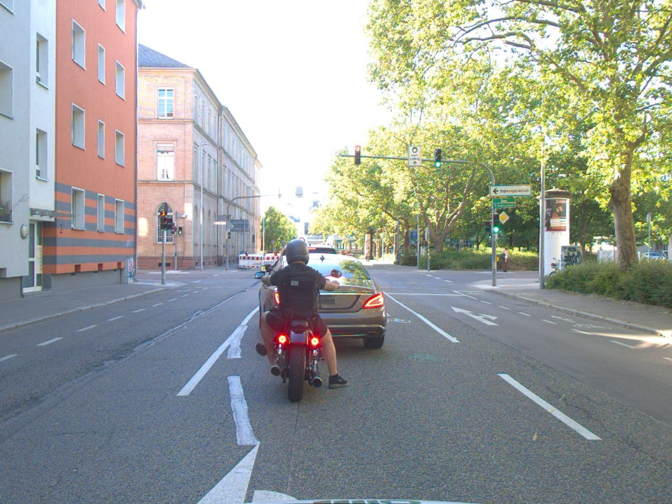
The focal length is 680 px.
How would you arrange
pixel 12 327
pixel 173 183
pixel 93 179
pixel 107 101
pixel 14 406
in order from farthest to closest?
pixel 173 183 → pixel 107 101 → pixel 93 179 → pixel 12 327 → pixel 14 406

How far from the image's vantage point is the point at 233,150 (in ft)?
228

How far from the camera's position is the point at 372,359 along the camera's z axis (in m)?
9.47

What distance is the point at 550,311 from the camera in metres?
18.6

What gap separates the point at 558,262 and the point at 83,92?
19.4m

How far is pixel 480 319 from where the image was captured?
15.4 metres

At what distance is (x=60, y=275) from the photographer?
22.5m

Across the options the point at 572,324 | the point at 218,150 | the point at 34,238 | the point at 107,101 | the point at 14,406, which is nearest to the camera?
the point at 14,406

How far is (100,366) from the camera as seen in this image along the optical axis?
892 centimetres

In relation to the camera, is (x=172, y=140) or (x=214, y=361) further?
(x=172, y=140)

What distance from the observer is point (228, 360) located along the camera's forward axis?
9.49m

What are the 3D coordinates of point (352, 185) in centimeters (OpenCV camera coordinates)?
(185, -729, 7811)

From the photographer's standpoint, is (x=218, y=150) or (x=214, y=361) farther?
(x=218, y=150)

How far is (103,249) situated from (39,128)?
688 cm

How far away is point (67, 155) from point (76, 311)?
761 centimetres

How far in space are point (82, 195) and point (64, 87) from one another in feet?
12.6

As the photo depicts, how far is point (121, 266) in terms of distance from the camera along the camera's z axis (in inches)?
1145

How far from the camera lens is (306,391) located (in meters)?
6.69

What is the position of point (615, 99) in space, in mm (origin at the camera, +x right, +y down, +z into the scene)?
(7314, -3804, 17781)

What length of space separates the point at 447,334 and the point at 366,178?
58159 millimetres

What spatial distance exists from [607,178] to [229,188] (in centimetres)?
4526

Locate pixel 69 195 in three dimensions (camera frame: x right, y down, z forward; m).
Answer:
(-8.99, -1.83, 22.77)

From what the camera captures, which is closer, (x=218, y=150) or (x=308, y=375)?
(x=308, y=375)
